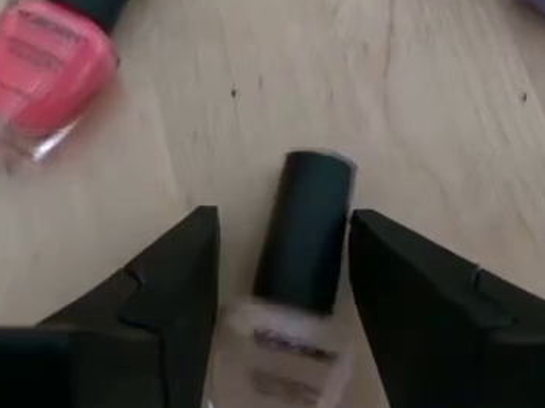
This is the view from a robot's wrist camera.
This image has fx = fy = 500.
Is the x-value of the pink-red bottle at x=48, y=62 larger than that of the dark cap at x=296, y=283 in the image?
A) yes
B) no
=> B
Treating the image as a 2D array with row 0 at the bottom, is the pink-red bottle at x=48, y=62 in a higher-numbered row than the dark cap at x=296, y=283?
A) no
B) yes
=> B
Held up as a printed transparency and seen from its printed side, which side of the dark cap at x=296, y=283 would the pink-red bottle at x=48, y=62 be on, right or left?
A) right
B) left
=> B
